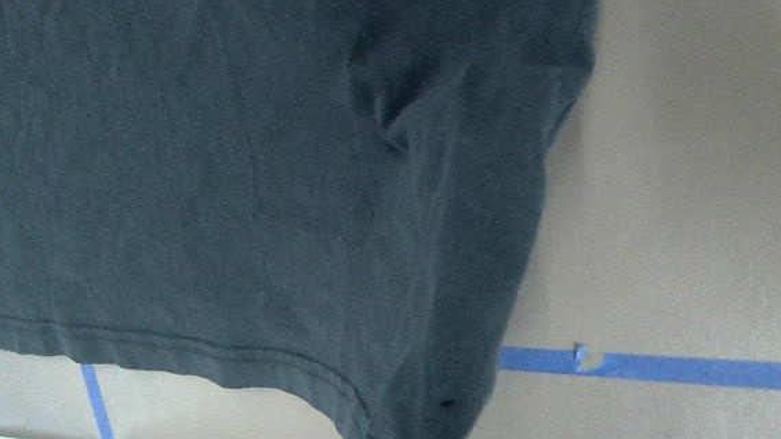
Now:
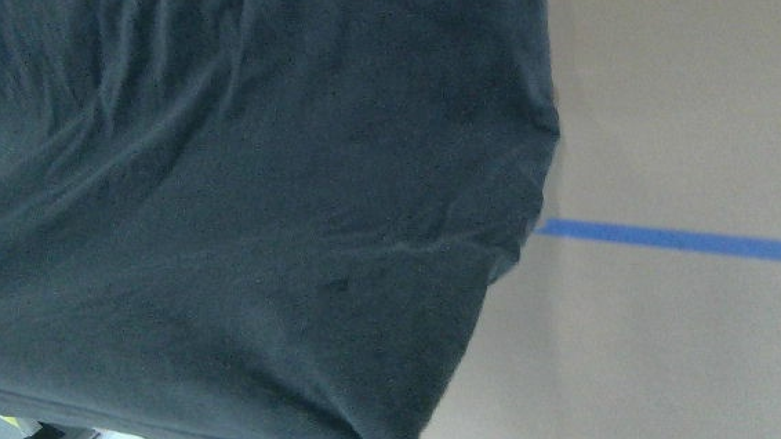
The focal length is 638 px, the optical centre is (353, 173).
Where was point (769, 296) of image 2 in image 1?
out of view
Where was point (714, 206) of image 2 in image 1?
out of view
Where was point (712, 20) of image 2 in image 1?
out of view
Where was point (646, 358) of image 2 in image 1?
out of view
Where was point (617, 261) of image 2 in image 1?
[698, 407]
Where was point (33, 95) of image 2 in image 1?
out of view
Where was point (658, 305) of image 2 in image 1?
out of view
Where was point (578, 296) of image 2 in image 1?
out of view
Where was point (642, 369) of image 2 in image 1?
out of view
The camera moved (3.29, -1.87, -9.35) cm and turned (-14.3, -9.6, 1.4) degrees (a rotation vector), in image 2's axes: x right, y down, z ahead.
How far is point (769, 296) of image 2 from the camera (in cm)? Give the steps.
Same point in image 1: out of view, so can't triangulate
Depth by eye: about 27.5 cm
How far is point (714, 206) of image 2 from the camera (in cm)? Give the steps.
Same point in image 1: out of view, so can't triangulate
Depth by eye: about 27.0 cm
